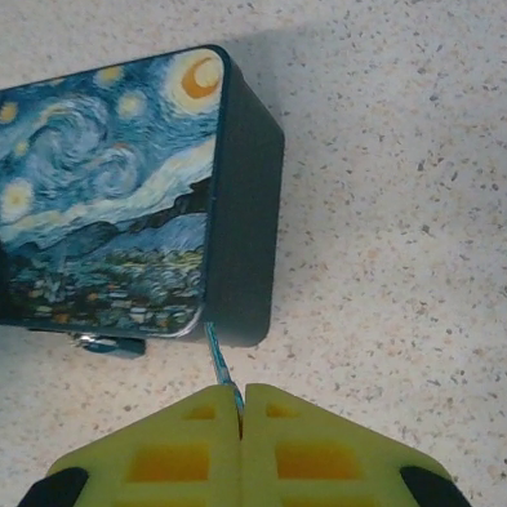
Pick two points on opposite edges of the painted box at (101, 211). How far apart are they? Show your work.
Physical size ≈ 14.2 cm
Edge pixels: (91, 349), (113, 66)
Size in the image = √((113 − 91)² + (349 − 66)²) = 284 px
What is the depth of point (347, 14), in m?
0.286
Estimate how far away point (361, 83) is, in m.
0.270
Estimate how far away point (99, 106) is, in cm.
24.2
